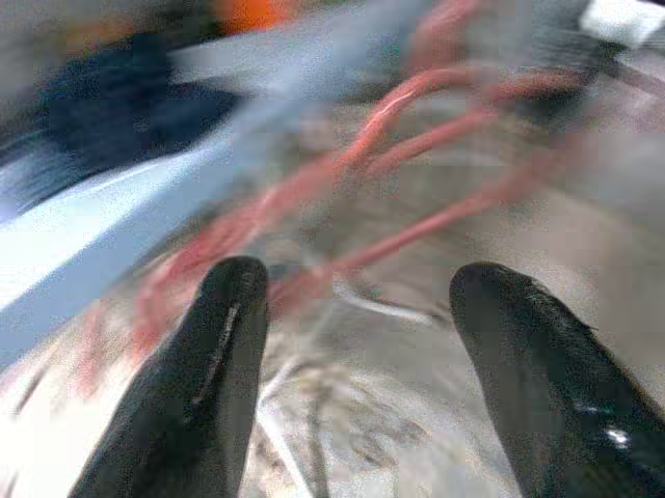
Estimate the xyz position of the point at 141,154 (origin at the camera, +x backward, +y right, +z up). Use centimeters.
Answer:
(-45.5, -20.9, 10.1)

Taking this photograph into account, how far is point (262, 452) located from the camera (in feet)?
3.16

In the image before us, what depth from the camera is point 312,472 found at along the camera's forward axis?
0.88 m

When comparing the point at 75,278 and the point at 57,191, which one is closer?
the point at 75,278

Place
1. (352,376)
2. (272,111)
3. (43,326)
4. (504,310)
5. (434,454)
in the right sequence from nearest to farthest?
(504,310), (43,326), (272,111), (434,454), (352,376)

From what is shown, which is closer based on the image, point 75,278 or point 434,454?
point 75,278

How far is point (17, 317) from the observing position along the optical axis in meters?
0.32

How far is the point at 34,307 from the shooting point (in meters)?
0.33

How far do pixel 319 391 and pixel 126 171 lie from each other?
0.73 metres

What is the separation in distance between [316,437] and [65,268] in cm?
74.1

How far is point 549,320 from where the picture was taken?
7.0cm

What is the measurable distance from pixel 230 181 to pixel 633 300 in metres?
0.87

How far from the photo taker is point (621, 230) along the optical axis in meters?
1.01

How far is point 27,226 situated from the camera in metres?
0.46

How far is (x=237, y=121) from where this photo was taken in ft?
1.41

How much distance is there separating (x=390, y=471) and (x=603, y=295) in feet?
1.92

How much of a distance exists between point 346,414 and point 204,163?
0.72 metres

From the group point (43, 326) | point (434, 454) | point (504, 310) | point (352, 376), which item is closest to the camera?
point (504, 310)

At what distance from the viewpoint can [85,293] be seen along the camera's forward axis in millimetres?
350

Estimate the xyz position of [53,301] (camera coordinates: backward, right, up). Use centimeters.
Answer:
(-33.6, -22.5, -4.3)

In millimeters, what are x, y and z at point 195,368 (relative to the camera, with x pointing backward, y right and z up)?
(-61, -20, -18)

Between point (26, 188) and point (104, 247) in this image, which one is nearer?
point (104, 247)

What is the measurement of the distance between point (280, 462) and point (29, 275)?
0.75 m
